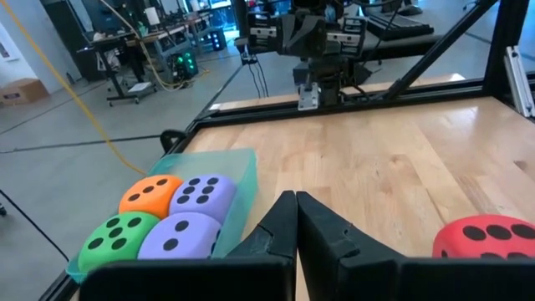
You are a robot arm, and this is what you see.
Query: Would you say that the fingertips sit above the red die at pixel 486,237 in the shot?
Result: Yes
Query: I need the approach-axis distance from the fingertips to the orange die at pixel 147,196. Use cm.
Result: ~23.8 cm
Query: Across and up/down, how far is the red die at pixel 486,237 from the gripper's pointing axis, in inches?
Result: 7.0 in to the right, 3.7 in down
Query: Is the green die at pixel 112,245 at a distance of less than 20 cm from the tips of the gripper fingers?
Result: No
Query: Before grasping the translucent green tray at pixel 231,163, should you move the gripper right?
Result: No
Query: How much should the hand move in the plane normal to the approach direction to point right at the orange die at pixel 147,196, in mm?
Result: 183 mm to the left, 131 mm down
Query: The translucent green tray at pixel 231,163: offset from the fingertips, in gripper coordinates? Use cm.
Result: 8.0 cm to the left, 12.6 cm down, 35.1 cm forward
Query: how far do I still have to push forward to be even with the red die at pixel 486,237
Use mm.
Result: ~100 mm
